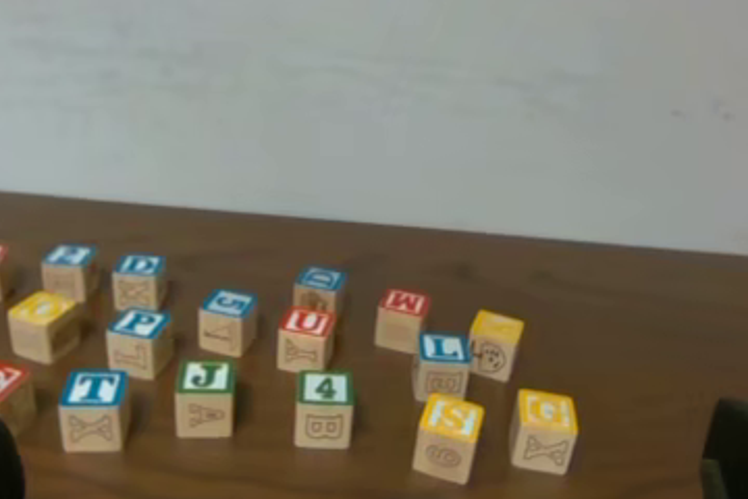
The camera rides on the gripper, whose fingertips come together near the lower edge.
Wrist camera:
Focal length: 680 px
the small wooden cube at (451,416) z-depth: 35.3cm
the small wooden cube at (451,416) sideways distance from gripper: 5.4cm to the right
